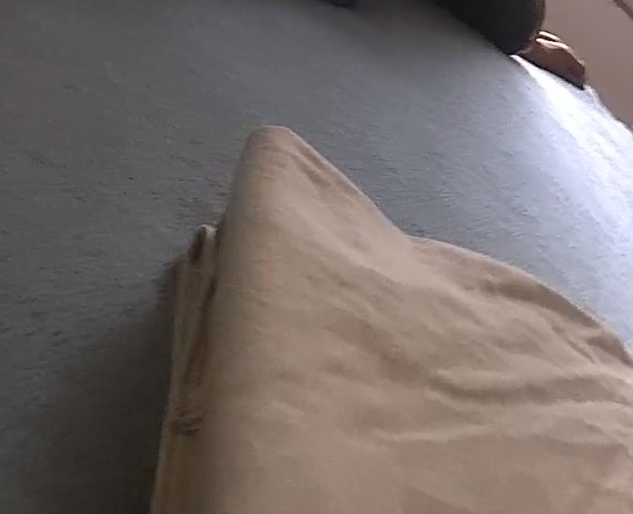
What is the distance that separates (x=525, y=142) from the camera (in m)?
0.542

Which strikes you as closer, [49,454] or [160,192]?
[49,454]

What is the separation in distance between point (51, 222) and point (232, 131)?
106 millimetres

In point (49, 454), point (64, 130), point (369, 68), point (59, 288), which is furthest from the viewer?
point (369, 68)

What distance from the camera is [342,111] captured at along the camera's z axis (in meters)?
0.353

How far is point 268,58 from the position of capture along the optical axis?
34.3 cm

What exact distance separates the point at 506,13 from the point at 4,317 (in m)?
0.691

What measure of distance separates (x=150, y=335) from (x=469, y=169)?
0.278m

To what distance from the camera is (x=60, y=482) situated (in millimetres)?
142

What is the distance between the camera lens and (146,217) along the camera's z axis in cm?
21.5

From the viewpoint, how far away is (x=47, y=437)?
147mm

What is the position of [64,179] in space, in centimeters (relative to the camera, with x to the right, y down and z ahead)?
(-8.0, -2.7, 20.3)

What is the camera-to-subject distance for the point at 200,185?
0.792ft

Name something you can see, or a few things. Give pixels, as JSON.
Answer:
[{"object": "folded beige garment", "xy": [362, 406]}]

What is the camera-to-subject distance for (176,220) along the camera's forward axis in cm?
22.2

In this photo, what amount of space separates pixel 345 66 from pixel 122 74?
0.174m

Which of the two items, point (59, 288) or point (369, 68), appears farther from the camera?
point (369, 68)

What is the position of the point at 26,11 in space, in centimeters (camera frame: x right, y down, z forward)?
(-11.9, -10.6, 24.6)
